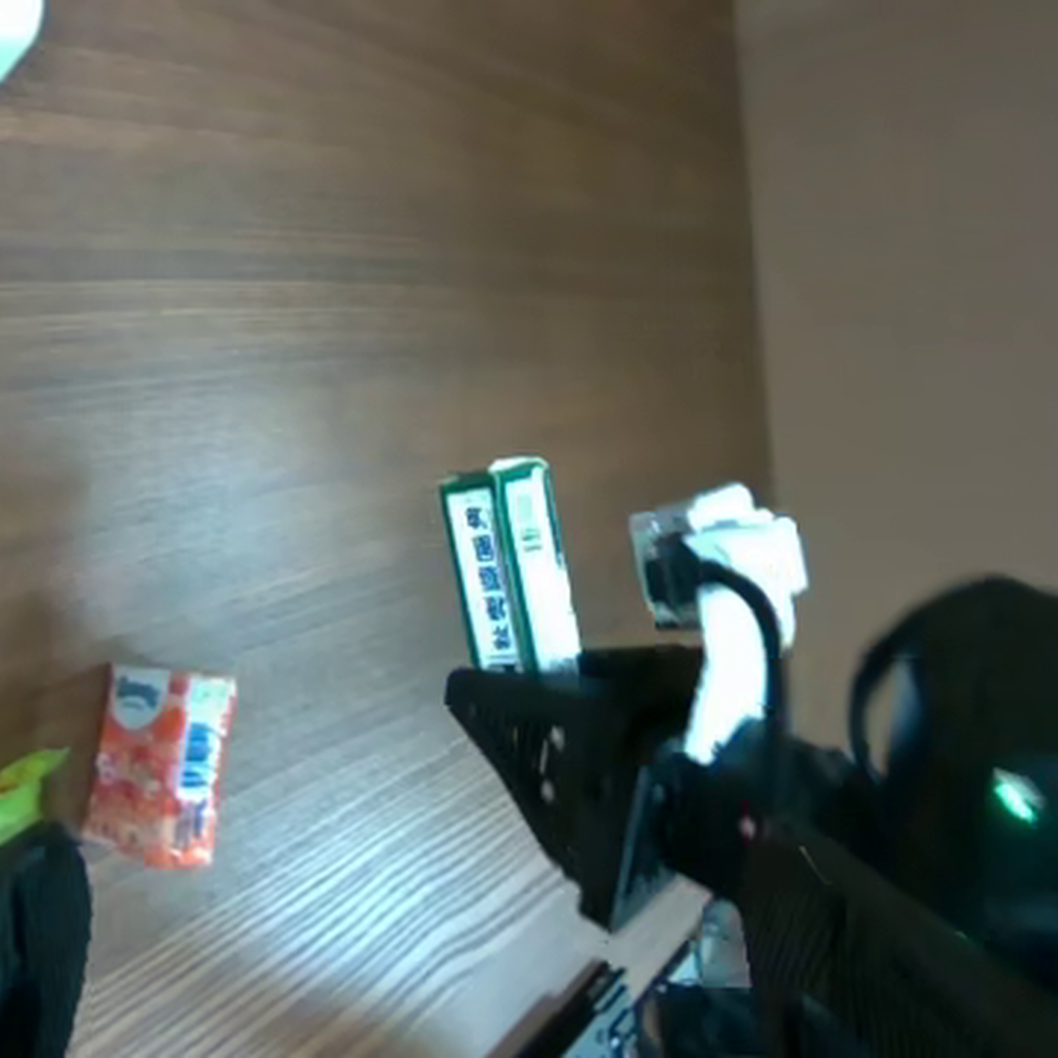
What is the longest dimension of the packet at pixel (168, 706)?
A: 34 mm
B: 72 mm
B
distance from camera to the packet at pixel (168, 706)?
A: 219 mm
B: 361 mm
B
